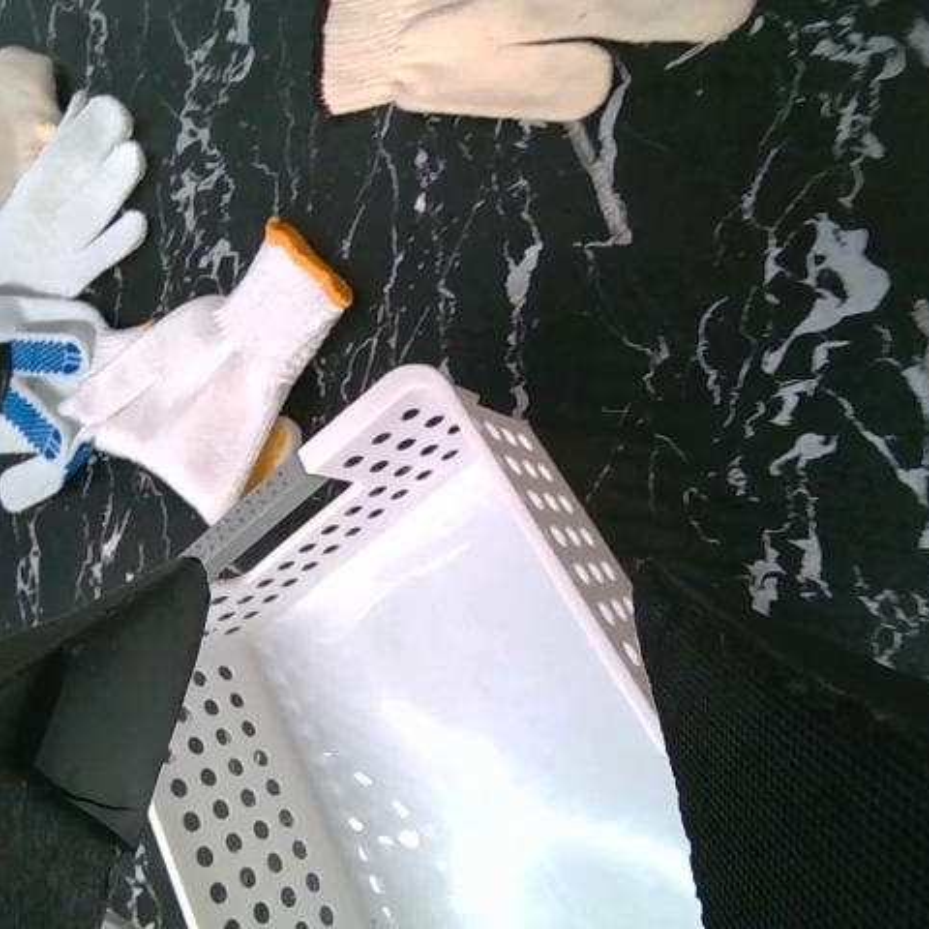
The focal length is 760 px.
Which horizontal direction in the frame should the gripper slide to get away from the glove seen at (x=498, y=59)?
left
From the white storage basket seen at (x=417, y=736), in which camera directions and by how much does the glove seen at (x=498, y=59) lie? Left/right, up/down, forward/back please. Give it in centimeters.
right: 3.6 cm, up: 30.2 cm, back: 0.5 cm
